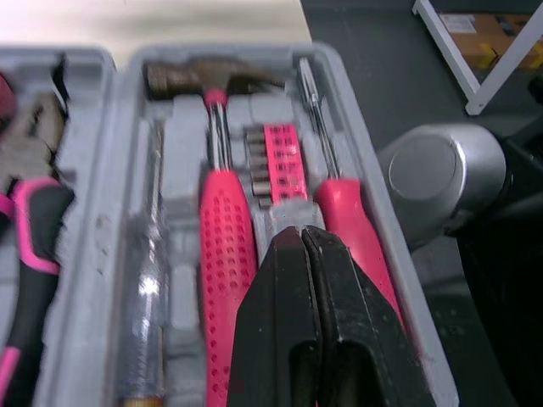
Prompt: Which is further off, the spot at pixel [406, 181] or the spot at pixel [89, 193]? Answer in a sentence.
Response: Of the pair the spot at pixel [406, 181] and the spot at pixel [89, 193], the one farther out is the spot at pixel [406, 181].

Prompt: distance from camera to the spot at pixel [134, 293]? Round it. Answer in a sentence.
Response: Seen from the camera, the spot at pixel [134, 293] lies at a depth of 5 inches.

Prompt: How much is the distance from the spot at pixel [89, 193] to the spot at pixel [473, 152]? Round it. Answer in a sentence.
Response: The actual distance between the spot at pixel [89, 193] and the spot at pixel [473, 152] is close to 10 inches.

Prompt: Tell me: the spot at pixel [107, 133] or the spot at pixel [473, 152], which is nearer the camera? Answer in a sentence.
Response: Of the two, the spot at pixel [107, 133] and the spot at pixel [473, 152], the one nearest the camera is the spot at pixel [107, 133].

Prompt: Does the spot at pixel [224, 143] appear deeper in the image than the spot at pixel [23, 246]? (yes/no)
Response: yes

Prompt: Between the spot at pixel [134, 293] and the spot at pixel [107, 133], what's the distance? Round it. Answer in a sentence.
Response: The spot at pixel [134, 293] and the spot at pixel [107, 133] are 3 inches apart.

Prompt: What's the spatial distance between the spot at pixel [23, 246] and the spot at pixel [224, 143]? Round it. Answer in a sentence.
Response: The 3D distance between the spot at pixel [23, 246] and the spot at pixel [224, 143] comes to 3 inches.

